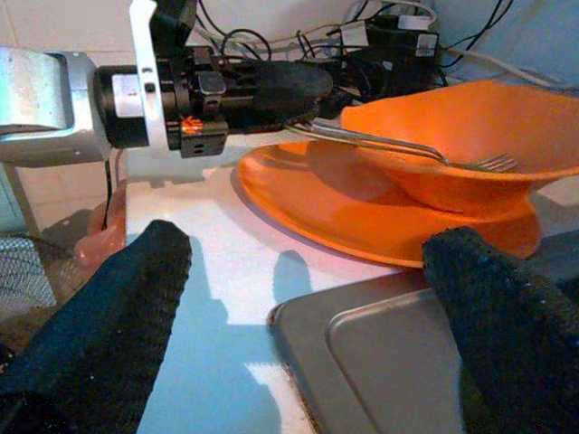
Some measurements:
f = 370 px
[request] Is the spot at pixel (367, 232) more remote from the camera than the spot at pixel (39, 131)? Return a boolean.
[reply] True
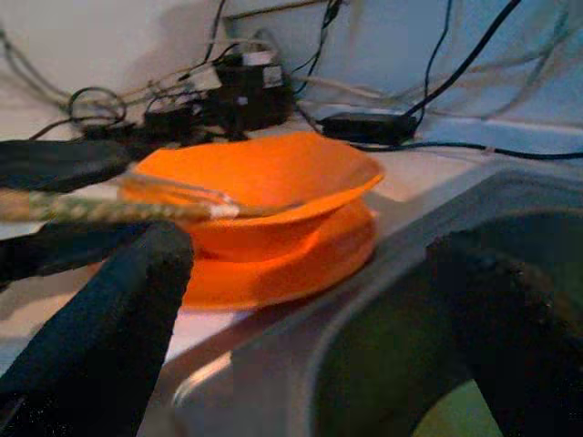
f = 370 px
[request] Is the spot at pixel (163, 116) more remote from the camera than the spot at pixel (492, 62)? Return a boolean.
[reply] True
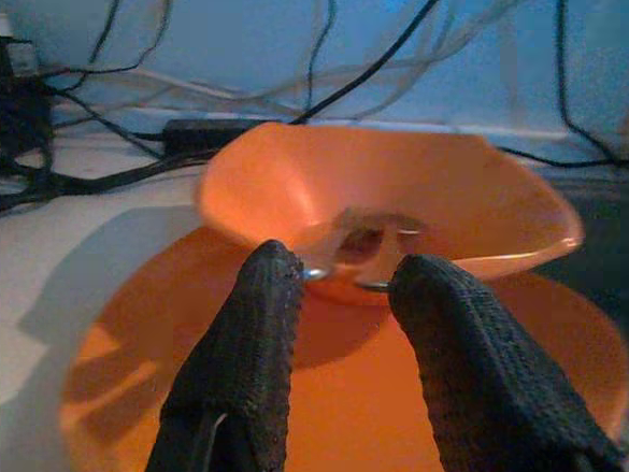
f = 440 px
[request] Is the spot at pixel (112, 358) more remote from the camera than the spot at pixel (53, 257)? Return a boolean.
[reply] False
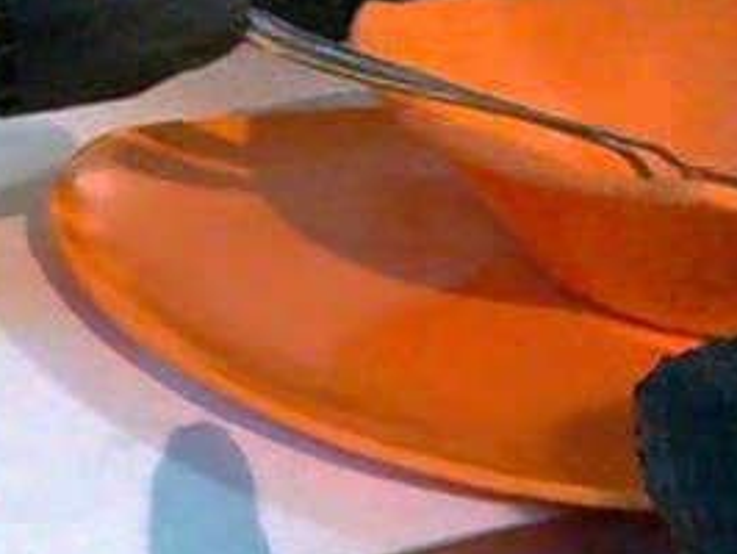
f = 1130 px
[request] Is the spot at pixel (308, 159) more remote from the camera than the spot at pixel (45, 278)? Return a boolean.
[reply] True
